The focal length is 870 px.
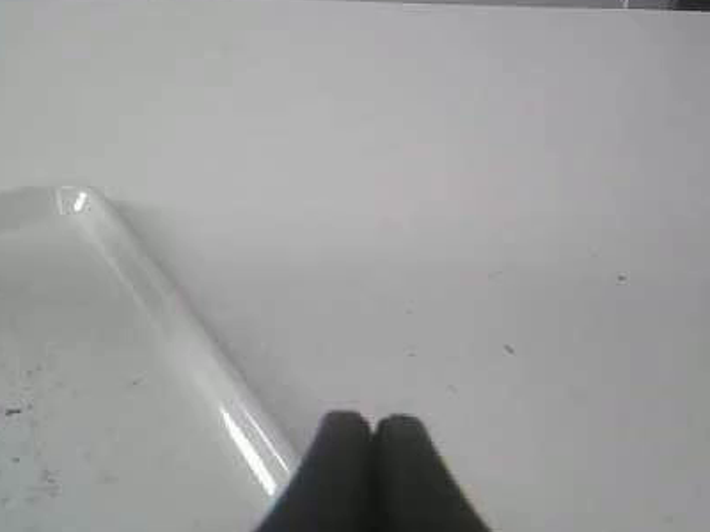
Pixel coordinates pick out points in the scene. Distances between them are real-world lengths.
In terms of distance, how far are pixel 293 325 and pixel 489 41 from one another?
1.110 ft

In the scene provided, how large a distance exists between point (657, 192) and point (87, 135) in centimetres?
32.2

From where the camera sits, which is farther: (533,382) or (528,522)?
(533,382)

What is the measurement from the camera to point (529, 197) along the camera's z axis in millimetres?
464

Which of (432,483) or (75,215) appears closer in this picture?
(432,483)

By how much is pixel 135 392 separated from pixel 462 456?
0.13 meters

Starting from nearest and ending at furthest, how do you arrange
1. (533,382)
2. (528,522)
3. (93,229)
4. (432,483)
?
(432,483), (528,522), (533,382), (93,229)

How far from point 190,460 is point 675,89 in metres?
0.42

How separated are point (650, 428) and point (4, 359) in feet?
0.84

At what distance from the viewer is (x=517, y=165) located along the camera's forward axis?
1.604 feet

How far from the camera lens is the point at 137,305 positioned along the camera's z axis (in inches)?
15.14

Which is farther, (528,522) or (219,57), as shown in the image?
(219,57)

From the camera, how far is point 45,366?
1.162 ft

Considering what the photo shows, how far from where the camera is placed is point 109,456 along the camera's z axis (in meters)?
0.32

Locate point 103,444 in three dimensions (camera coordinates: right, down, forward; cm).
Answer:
(-9.1, 6.5, 32.2)

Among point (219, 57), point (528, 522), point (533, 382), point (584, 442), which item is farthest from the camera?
point (219, 57)

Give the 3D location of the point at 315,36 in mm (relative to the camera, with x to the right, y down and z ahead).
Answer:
(-29, -167, 633)

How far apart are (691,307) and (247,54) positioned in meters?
0.35

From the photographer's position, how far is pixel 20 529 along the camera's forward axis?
0.29 metres

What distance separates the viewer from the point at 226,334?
1.227 feet

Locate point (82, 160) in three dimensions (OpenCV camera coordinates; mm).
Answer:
(-150, -58, 487)

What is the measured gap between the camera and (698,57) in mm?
616

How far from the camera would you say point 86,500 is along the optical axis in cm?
30.2
